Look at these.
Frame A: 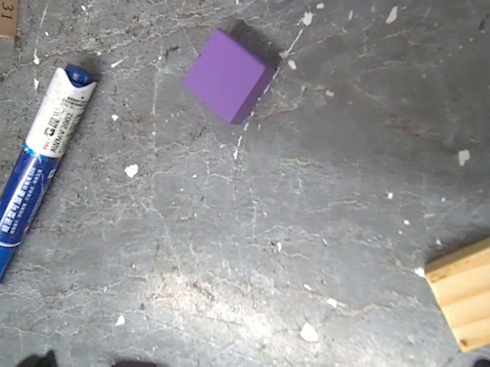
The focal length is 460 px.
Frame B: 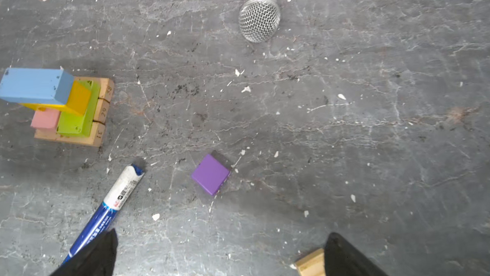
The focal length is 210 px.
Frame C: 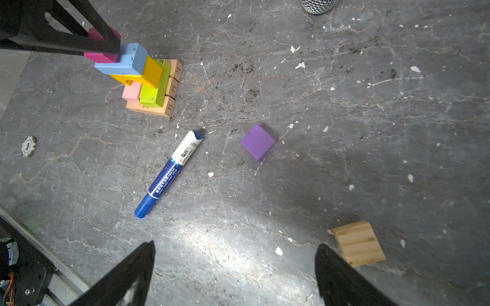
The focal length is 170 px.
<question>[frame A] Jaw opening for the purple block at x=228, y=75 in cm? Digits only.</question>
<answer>3.3</answer>
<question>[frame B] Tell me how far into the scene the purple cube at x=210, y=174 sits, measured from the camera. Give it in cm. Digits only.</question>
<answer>22.0</answer>
